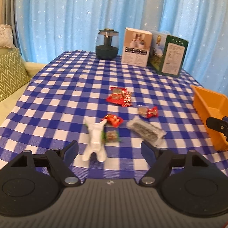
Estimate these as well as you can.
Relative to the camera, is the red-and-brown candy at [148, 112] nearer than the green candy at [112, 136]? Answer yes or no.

no

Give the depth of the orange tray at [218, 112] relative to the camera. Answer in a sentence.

From the viewpoint of this photo, the orange tray at [218, 112] is 419 millimetres away.

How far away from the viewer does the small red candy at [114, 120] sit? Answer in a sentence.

Relative to the camera, the small red candy at [114, 120] sits at a depth of 297 millimetres.

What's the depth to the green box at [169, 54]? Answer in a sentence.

The distance between the lens and the green box at [169, 54] is 514 millimetres.

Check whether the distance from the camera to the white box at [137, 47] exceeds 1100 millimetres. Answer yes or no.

no

